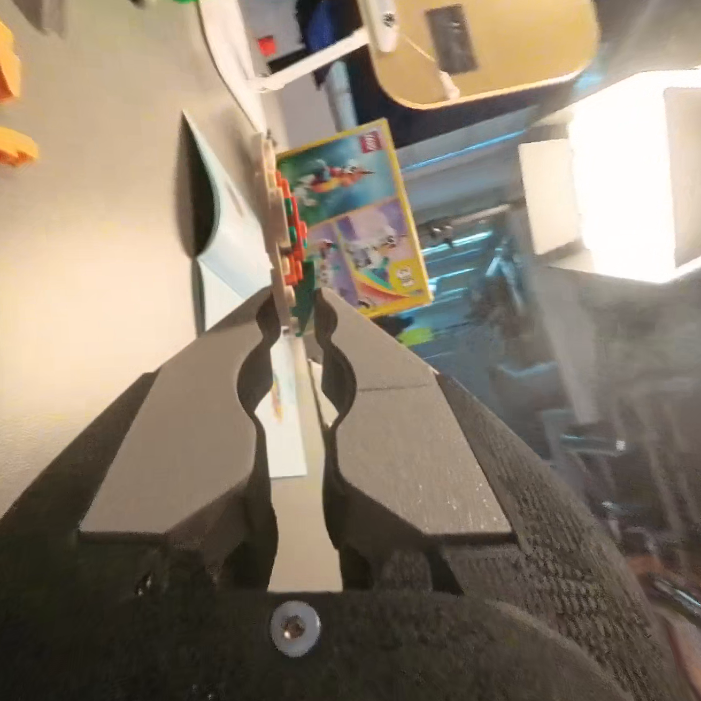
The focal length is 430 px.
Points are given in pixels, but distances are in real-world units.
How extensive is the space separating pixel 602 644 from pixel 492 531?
1.6 cm

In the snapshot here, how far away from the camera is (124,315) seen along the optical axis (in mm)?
165

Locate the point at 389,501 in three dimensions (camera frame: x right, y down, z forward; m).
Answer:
(0.005, 0.024, 0.071)

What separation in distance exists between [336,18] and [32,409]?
5.798 feet

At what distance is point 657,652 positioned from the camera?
5.8 cm

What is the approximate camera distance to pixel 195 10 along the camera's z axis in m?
0.353

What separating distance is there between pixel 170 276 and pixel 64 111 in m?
0.083

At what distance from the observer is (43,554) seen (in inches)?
2.28

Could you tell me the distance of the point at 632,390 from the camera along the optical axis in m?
4.400

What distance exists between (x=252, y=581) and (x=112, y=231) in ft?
0.600

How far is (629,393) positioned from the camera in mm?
4470

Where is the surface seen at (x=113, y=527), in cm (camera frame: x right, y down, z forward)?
(-3.6, 2.7, 6.2)

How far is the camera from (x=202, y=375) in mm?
93

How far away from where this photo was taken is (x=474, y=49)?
0.439 meters

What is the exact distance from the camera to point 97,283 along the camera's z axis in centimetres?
15.2

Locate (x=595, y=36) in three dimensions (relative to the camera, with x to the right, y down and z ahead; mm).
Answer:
(247, -326, 464)

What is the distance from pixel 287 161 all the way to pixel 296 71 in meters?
0.120
